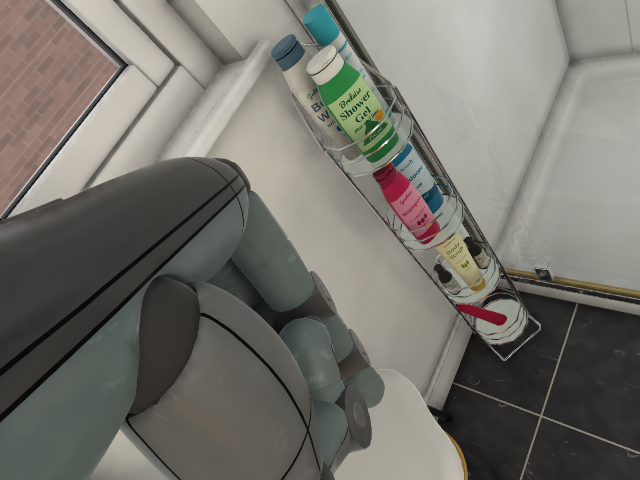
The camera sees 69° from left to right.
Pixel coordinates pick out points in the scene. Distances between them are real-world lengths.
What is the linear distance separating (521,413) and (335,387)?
113.5cm

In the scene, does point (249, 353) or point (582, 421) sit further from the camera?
point (582, 421)

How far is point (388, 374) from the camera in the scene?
2.875 feet

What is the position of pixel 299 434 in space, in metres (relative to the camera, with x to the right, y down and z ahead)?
(-0.004, 0.041, 0.098)

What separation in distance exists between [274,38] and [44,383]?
0.724 m

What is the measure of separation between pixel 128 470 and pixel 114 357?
2.195 feet

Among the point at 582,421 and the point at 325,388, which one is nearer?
the point at 325,388

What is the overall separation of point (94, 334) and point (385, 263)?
0.930 m

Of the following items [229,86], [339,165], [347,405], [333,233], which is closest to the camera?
[347,405]

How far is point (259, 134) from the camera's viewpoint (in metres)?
0.711

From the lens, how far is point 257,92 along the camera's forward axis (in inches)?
27.52

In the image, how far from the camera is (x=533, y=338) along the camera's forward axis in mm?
1188

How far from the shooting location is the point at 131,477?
0.634 m

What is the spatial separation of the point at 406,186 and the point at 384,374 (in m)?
0.357

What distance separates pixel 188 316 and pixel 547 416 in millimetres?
1198

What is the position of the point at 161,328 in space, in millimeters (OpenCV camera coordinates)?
(-28, 16, 83)

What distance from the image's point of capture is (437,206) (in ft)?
2.966

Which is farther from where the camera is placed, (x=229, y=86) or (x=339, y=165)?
(x=339, y=165)

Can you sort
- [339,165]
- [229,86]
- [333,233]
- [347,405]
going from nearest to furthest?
[347,405] → [229,86] → [339,165] → [333,233]

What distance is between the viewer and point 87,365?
68 mm

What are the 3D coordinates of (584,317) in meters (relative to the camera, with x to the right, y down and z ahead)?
(0.650, 0.191, 1.148)

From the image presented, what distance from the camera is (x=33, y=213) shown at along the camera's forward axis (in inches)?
3.56

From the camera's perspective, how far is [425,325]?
3.715 ft
